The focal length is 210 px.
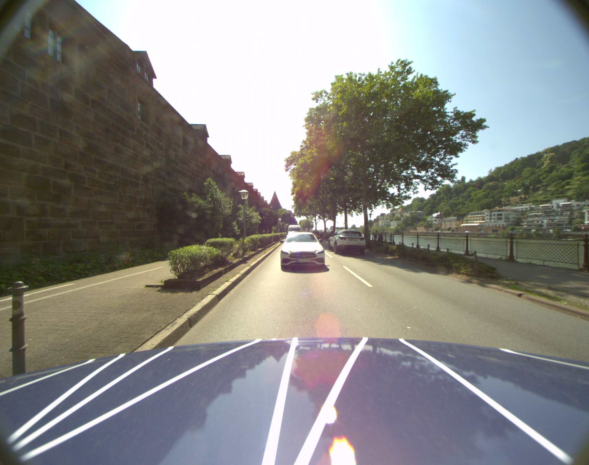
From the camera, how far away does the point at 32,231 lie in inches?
238

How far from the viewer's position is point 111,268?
6.93 m

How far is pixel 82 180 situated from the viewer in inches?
295

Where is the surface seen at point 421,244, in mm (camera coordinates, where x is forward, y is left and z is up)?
(17010, -10321, -827)

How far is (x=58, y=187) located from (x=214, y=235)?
9004 millimetres

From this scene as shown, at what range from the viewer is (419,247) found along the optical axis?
17104 millimetres

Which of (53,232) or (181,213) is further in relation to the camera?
(181,213)

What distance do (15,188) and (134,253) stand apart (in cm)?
468

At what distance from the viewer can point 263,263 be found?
10.6 m

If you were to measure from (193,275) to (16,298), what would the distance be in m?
3.62

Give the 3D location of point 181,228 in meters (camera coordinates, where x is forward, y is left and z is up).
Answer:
(12.07, 6.68, 0.36)

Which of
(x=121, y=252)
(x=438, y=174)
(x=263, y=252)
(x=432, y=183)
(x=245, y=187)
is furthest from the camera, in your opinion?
(x=245, y=187)

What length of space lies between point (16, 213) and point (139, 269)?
11.1ft

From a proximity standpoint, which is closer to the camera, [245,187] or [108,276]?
[108,276]

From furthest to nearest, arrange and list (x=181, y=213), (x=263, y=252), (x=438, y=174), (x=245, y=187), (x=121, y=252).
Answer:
(x=245, y=187), (x=438, y=174), (x=263, y=252), (x=181, y=213), (x=121, y=252)

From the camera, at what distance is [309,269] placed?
866 centimetres

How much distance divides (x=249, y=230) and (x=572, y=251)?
27.2 m

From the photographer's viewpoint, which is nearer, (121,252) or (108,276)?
(108,276)

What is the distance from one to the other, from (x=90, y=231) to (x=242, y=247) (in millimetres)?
5599

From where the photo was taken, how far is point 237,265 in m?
7.84

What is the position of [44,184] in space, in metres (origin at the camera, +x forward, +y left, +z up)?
(6.32, 7.68, 1.55)

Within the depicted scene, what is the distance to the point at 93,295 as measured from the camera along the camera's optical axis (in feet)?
15.1

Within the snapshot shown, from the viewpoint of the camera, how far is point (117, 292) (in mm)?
4850
